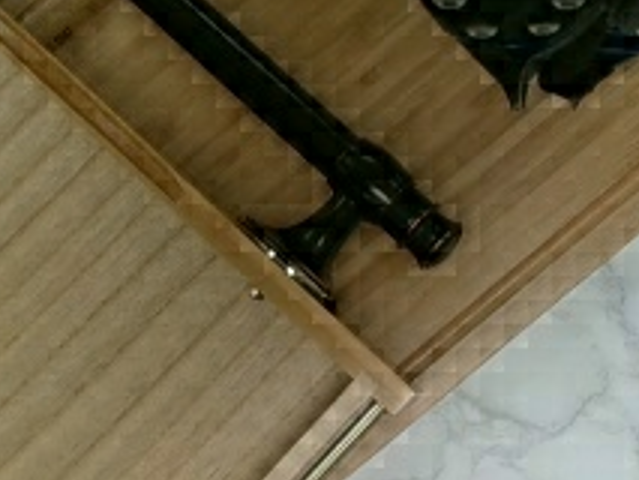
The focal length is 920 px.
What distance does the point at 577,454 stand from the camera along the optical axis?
0.425 metres

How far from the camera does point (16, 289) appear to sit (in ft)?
1.495

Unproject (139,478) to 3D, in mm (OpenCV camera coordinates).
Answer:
(-84, 111, 434)

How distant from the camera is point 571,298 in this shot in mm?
434

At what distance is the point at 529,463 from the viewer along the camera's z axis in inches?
16.84

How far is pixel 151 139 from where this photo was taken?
0.462m

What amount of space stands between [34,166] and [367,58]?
17.1cm

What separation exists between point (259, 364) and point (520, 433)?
0.127 meters

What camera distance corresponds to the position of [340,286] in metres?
0.437

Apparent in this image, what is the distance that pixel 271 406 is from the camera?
0.428 meters

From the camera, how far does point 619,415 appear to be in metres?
0.425

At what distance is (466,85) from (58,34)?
0.206 metres

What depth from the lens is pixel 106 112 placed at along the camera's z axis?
37.8 centimetres

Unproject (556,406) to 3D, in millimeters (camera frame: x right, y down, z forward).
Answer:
(112, 78, 429)

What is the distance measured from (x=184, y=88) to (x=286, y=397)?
16.0cm

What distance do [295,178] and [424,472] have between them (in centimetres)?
15.4

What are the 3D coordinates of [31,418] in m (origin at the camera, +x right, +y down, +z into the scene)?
(-0.137, 0.085, 0.447)

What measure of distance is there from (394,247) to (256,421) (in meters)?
0.104
